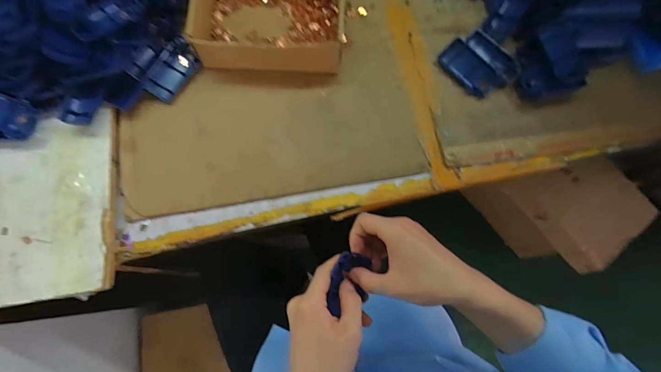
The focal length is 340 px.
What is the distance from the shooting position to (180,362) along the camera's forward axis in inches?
30.49

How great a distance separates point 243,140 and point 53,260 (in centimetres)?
28.1

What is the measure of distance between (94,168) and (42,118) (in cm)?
10.1

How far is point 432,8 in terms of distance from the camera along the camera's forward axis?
0.538 metres

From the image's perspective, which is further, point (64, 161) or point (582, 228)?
point (582, 228)

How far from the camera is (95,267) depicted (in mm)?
428

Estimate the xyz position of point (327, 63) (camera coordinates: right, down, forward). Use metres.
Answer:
(-0.004, -0.172, 0.479)

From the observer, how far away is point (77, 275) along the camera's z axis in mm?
429

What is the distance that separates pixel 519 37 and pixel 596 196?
58.8cm

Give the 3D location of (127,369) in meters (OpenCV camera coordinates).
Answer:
(-0.432, 0.390, 0.726)

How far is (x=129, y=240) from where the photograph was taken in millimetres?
465

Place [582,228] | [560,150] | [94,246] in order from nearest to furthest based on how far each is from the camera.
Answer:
[94,246] → [560,150] → [582,228]

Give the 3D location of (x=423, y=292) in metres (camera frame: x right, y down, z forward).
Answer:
(0.089, 0.102, 0.327)

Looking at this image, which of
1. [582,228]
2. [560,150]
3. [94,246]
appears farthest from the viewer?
[582,228]

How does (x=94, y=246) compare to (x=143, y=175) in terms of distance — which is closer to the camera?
(x=94, y=246)

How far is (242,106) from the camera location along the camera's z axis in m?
0.509

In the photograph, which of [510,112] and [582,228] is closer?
[510,112]

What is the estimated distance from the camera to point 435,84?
51.1cm

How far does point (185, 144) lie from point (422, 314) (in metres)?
0.429

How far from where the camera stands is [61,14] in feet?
1.434

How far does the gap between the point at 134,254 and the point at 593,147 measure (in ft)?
2.137

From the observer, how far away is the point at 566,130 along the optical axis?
47.0 cm

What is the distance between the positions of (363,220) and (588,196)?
0.827 m
